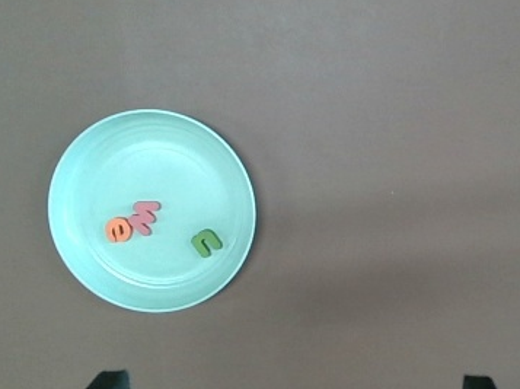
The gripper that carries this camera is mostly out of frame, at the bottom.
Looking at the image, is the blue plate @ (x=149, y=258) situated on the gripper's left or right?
left

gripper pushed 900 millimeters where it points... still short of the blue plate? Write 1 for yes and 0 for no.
0

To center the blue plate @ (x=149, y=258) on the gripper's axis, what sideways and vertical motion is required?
left 175 millimeters; down 63 millimeters

